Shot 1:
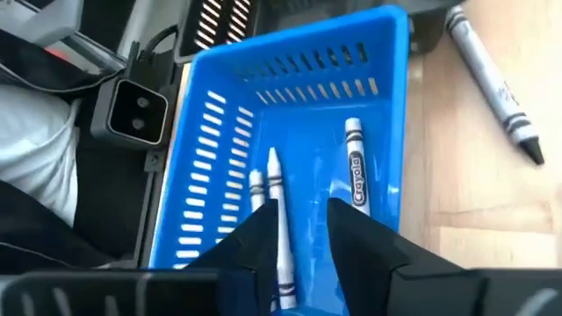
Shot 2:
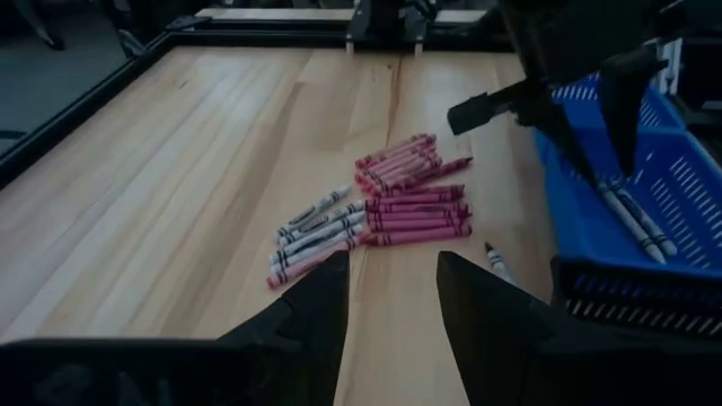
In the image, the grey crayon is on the right.
